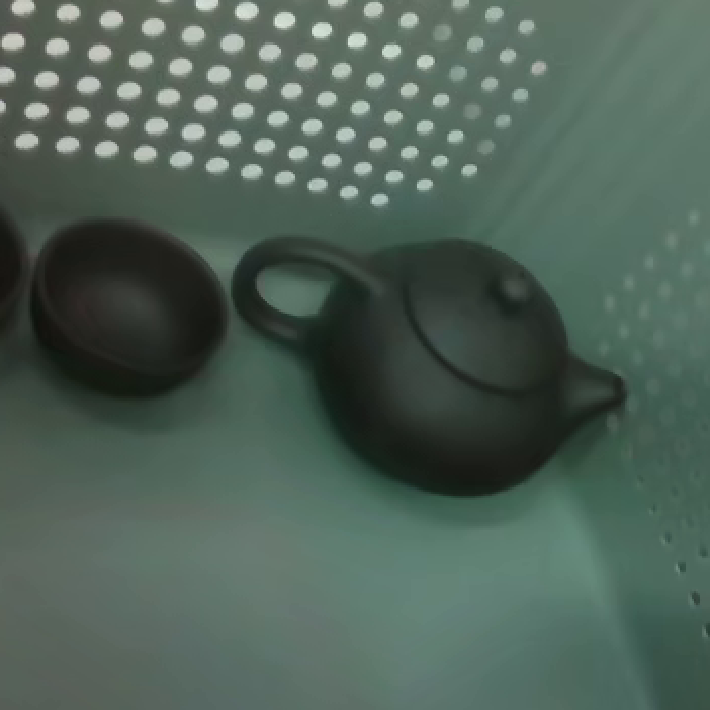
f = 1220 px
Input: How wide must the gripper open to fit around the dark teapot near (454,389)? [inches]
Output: approx. 3.3 in
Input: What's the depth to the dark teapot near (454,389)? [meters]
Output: approx. 0.340 m
